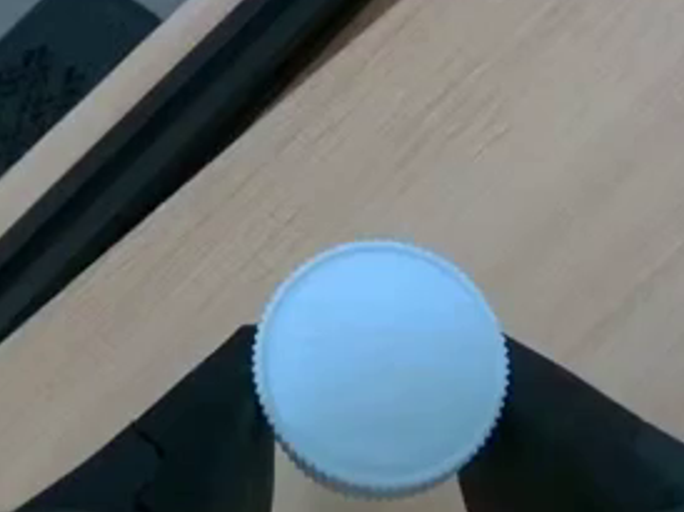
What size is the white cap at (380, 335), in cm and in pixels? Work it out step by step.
True span ≈ 2.5 cm
Opposite edges: (380, 243), (380, 493)
Span in pixels = 493 - 243 = 250 px
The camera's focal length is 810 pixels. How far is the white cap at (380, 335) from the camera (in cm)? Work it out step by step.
Depth = focal length · true span / span in pixels = 810 · 2.5 / 250 = 8.1 cm
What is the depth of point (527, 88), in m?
0.179
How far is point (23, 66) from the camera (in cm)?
57.7
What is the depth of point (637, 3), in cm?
18.4
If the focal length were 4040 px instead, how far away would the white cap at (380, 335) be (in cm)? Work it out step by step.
Depth = focal length · true span / span in pixels = 4040 · 2.5 / 250 = 40.4 cm
